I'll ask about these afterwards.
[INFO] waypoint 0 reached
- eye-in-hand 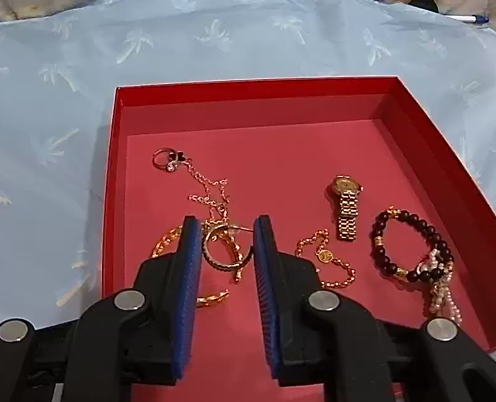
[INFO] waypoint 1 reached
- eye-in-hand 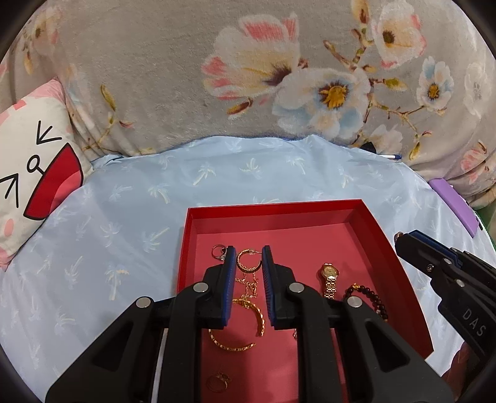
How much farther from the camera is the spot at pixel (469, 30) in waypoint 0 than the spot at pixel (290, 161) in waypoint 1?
79 millimetres.
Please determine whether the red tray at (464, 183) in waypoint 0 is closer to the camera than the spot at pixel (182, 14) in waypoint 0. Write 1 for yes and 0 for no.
1
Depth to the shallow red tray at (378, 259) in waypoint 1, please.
202 millimetres.
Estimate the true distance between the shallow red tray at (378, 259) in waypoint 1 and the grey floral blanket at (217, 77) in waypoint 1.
393 millimetres.
